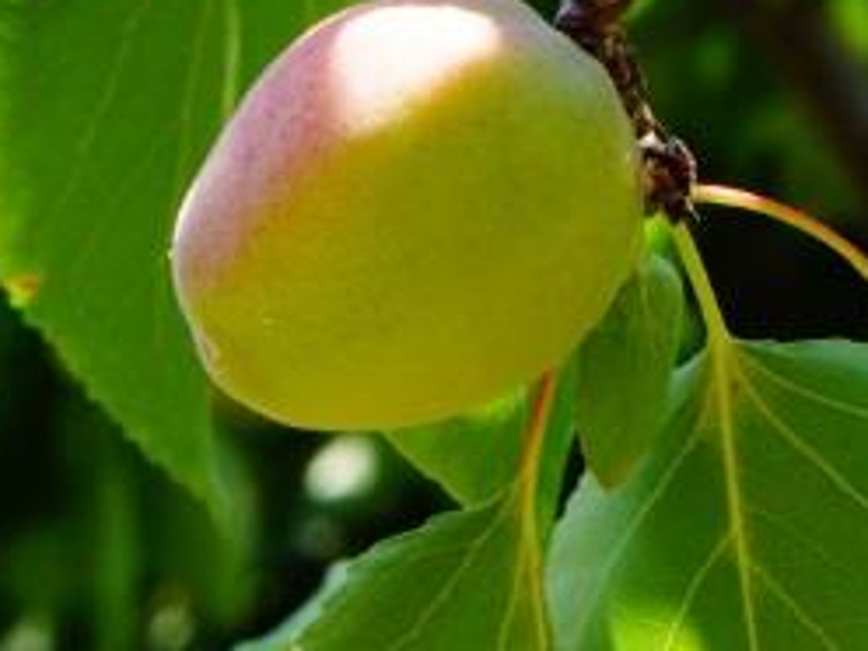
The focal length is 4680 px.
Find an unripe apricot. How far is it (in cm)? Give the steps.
Location: (407, 215)
Edge pixels: (208, 365), (600, 71)
Size in pixels = sqrt((600 - 208)**2 + (365 - 71)**2) = 490 px
Real size ~ 4.2 cm
Distance from the camera = focal length * real size / size in pixels = 4680 * 4.2 / 490 = 40.1 cm
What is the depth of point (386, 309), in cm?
39.7
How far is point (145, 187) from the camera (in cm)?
49.4
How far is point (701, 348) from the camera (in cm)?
46.3
